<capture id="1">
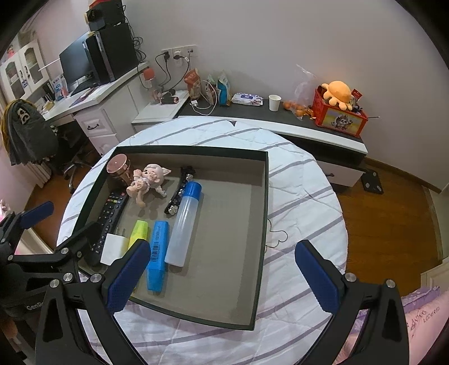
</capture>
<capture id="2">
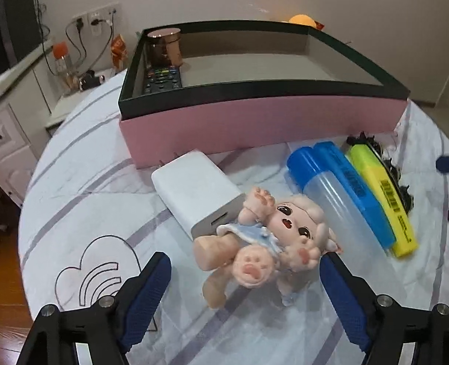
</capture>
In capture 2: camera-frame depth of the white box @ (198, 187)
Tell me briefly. It's 5.2 inches away.
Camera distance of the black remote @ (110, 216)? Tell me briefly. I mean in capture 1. It's about 9.8 inches away.
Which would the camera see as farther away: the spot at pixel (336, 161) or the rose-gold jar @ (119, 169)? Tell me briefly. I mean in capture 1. The spot at pixel (336, 161) is the more distant one.
